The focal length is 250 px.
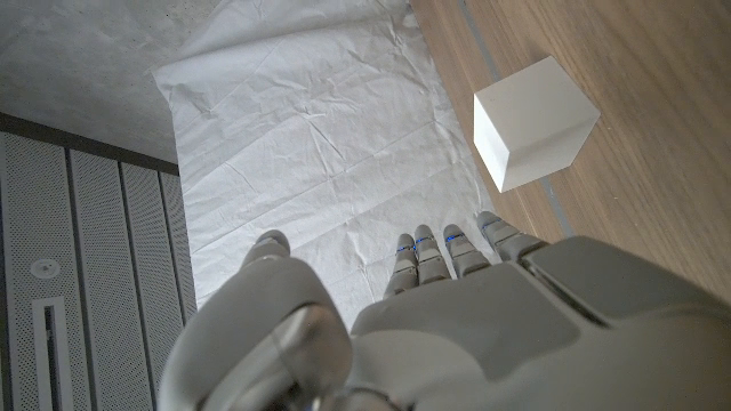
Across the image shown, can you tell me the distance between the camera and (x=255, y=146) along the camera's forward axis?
74.0 cm

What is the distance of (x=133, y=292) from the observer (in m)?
1.213

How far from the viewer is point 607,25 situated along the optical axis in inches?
6.10

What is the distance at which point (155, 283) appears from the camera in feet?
4.328

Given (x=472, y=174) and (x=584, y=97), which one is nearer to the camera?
(x=584, y=97)

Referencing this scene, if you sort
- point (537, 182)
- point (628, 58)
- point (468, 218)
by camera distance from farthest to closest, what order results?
1. point (468, 218)
2. point (537, 182)
3. point (628, 58)

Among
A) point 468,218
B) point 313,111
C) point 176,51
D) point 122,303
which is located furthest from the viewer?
point 122,303

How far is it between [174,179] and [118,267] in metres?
0.628

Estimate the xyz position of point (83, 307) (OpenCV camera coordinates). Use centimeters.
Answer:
(-115.8, 33.7, 103.7)

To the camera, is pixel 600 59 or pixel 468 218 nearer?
pixel 600 59

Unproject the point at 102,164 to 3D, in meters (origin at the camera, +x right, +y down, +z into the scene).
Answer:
(-1.333, -0.246, 1.276)

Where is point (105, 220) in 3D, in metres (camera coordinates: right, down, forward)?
(-1.244, 0.012, 1.206)

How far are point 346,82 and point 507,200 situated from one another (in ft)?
1.578

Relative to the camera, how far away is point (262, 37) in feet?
2.606

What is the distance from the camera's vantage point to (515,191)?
39.9 cm

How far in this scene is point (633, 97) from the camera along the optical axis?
15.5 cm

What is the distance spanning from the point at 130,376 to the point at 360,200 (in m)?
1.302

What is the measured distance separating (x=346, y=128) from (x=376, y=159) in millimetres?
114

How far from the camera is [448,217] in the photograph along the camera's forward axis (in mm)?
575

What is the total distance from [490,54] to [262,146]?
61.8 centimetres

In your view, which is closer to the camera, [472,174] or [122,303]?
[472,174]

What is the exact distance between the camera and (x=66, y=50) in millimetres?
895

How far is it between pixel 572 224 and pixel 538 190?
0.064 meters
